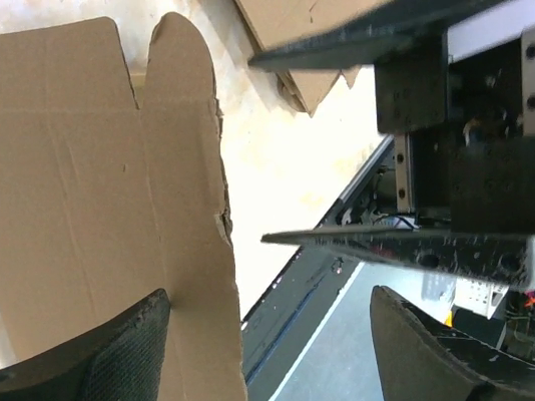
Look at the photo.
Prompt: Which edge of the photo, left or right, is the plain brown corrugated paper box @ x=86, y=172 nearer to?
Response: left

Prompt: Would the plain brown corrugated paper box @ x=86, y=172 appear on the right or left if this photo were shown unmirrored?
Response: left

